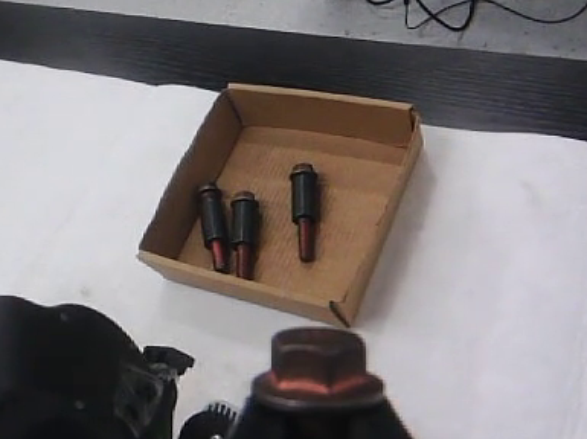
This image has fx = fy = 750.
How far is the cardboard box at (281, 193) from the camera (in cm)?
54.5
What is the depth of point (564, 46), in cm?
144.1
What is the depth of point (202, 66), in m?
0.65
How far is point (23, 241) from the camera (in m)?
0.61
